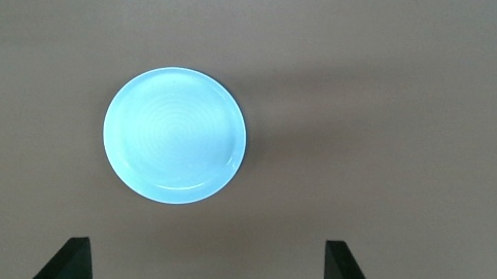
How far forward along the approach axis does the pale blue plate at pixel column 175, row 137 sit relative to the gripper's fingertips? No need to be exact.
372 mm

Left or right of the gripper: the pale blue plate?
left

